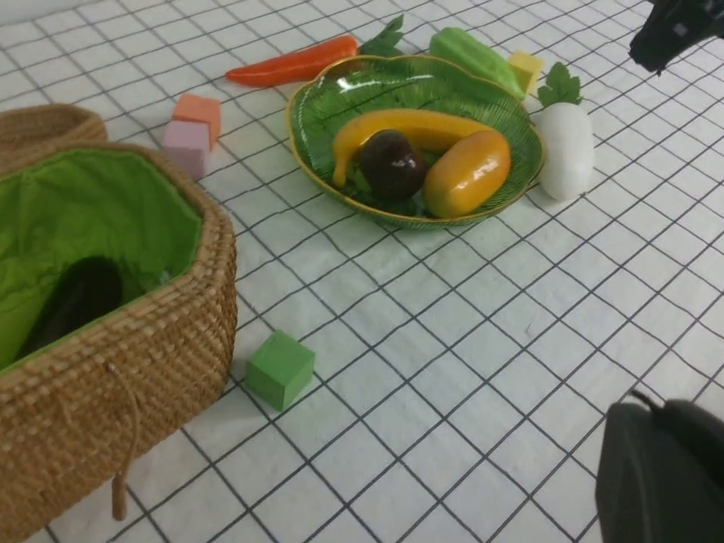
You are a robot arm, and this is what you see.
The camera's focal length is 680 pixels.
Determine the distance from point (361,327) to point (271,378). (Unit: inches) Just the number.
4.1
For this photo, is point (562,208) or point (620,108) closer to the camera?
point (562,208)
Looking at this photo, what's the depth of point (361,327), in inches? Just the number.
21.7
